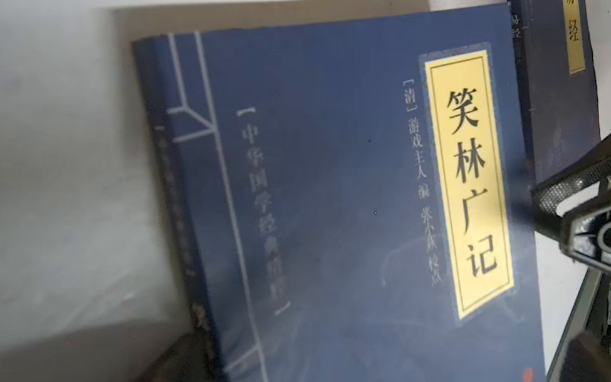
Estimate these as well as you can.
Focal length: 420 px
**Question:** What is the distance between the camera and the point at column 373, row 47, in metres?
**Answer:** 0.122

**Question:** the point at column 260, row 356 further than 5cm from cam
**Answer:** yes

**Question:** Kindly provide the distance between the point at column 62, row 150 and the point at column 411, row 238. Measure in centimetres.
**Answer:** 9.7

